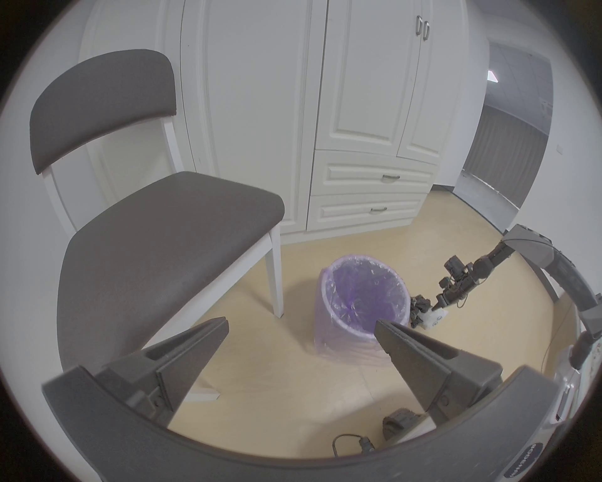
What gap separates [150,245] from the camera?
159mm

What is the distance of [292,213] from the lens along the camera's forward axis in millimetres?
675

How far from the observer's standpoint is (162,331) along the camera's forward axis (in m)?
0.134

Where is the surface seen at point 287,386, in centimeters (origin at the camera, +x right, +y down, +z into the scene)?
(-4.0, 41.7, 37.3)

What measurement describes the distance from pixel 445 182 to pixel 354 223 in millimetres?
1935

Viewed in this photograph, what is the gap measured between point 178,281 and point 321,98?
0.581 metres

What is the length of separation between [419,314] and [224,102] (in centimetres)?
95.2

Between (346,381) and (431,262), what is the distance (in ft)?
2.559

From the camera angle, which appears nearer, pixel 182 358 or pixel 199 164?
pixel 182 358

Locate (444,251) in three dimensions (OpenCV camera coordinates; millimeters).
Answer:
(932, 65, 842)

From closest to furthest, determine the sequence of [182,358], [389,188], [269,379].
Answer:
[182,358] < [269,379] < [389,188]

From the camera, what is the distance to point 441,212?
49.49 inches

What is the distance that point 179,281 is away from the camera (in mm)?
134

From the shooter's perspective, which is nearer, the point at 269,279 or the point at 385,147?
the point at 269,279

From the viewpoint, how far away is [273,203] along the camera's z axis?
24.5 cm

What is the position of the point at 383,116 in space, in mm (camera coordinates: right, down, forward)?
(309, -471, 476)

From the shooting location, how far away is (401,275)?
0.699m

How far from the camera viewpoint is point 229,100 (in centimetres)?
33.8

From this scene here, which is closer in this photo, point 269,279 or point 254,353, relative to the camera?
point 269,279

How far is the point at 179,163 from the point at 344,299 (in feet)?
2.052

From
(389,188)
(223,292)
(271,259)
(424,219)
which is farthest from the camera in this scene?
(424,219)

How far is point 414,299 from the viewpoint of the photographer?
523mm

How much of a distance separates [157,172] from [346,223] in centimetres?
81.7
